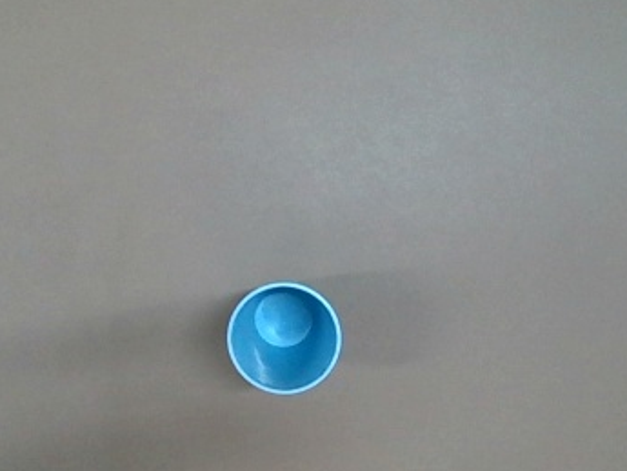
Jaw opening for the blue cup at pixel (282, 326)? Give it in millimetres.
91 mm wide.
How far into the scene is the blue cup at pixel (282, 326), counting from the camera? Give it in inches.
Close to 22.9 in.
